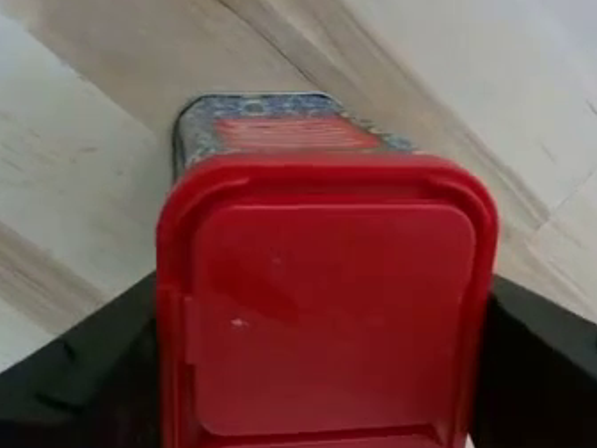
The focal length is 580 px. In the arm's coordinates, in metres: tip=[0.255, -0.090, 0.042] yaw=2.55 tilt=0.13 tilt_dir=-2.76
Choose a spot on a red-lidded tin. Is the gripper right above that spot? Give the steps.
Red-lidded tin: pixel (327, 240)
Going straight down, the gripper lands at: (322, 290)
Offset right in the picture ≈ -0.004 m
Offset up in the picture ≈ 0.020 m
Picture right, in the arm's axes = (cos(yaw), sin(yaw)) = (cos(2.55), sin(2.55)) = (-0.830, 0.558)
Picture up, in the arm's axes = (-sin(yaw), cos(yaw)) = (-0.558, -0.830)
Move = offset right × picture right + offset up × picture up = -0.004 × (-0.830, 0.558) + 0.020 × (-0.558, -0.830) = (-0.008, -0.019) m
Target = tip + move = (0.255, -0.090) + (-0.008, -0.019) = (0.247, -0.109) m
Distance to move = √((-0.008)² + (-0.019)²) = 0.021 m
Lined up (within 0.02 m)? 0.021 ≥ 0.02, so no
